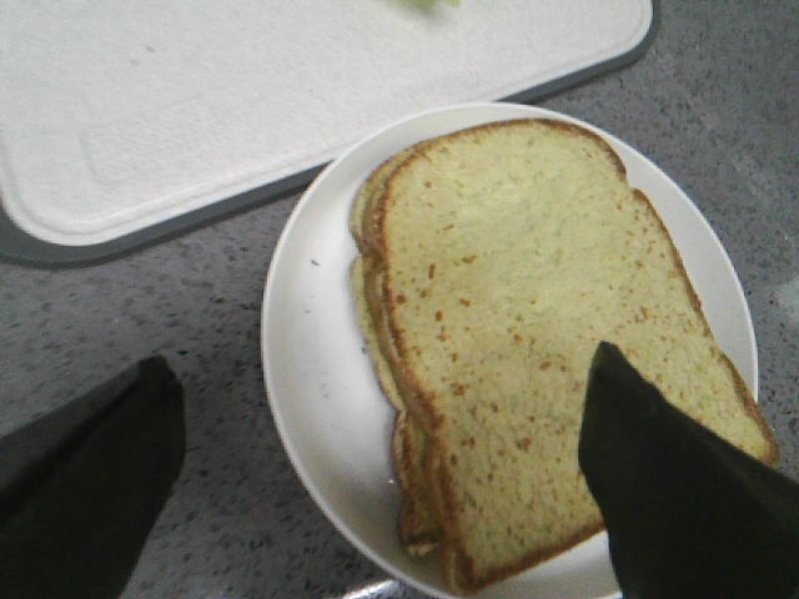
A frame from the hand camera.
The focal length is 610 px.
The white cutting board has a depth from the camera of 9.1 inches.
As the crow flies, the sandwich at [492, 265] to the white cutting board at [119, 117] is 5.9 inches.
